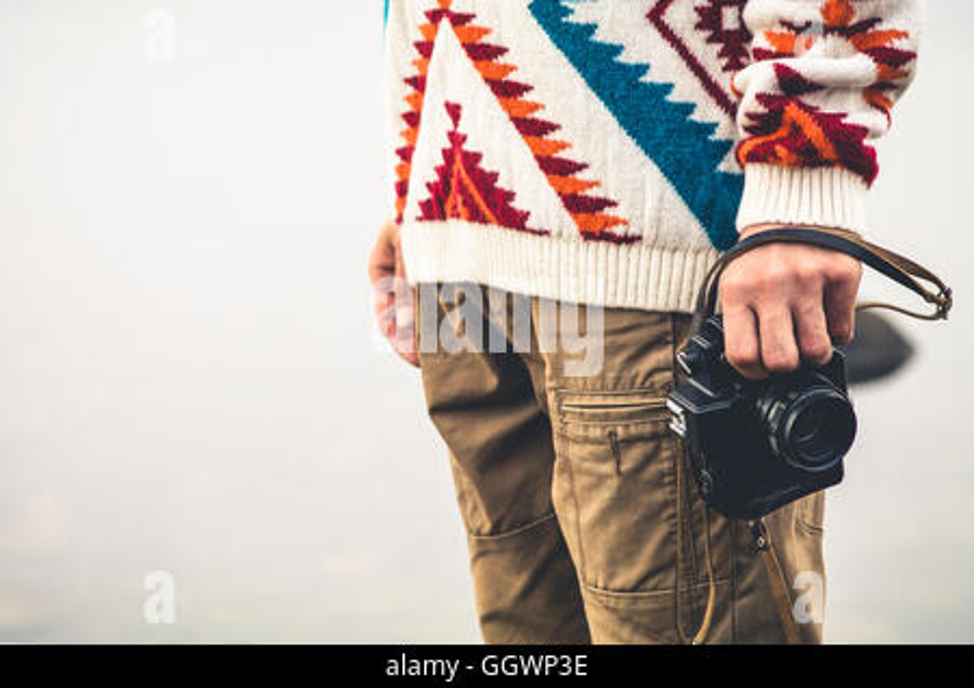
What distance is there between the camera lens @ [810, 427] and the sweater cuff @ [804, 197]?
They're about 0.162 m apart.

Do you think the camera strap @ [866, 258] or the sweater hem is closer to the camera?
I'd say the camera strap.

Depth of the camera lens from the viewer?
Somewhere near 0.802 m.

